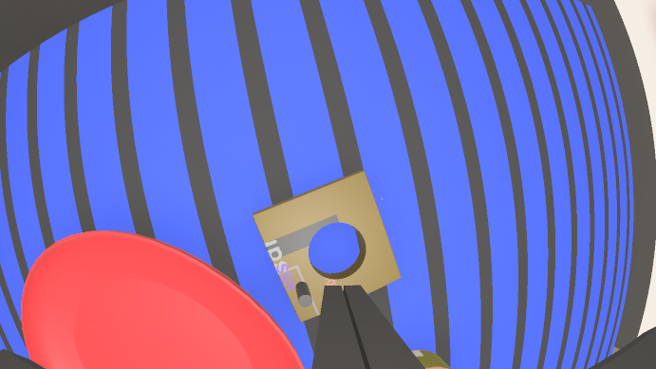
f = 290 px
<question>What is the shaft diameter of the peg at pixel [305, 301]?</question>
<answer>around 0.8cm</answer>
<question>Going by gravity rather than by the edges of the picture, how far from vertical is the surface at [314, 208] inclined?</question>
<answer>around 90 degrees</answer>
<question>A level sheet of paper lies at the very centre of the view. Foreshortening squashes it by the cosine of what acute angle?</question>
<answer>around 10 degrees</answer>
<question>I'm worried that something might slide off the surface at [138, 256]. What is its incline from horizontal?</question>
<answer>around 26 degrees</answer>
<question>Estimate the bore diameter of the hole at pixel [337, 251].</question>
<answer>around 3.6cm</answer>
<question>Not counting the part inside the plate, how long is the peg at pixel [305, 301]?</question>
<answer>around 2.1cm</answer>
